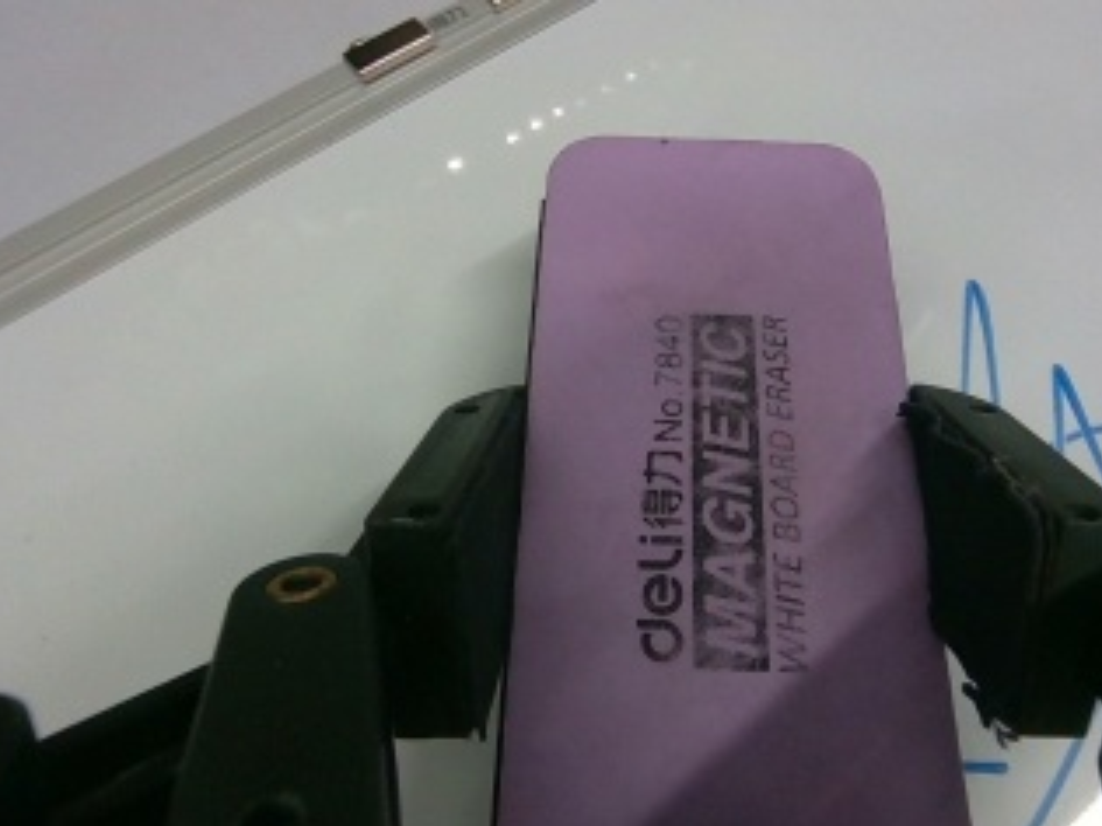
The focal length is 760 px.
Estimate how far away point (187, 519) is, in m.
0.123
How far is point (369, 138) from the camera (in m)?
0.155
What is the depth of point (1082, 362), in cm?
13.3
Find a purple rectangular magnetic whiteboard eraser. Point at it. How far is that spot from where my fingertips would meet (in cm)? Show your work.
Where the fingertips would meet: at (708, 471), depth ≈ 11.4 cm
Purple rectangular magnetic whiteboard eraser: at (729, 701), depth ≈ 7.7 cm
Forward = object depth − fingertip depth = 7.7 − 11.4 = -3.7 cm
Right of the fingertips ≈ -0.1 cm
Down from the fingertips ≈ 2.1 cm
Total distance = √(forward² + right² + down²) = √((-3.7)² + (-0.1)² + 2.1²) = 4.3 cm
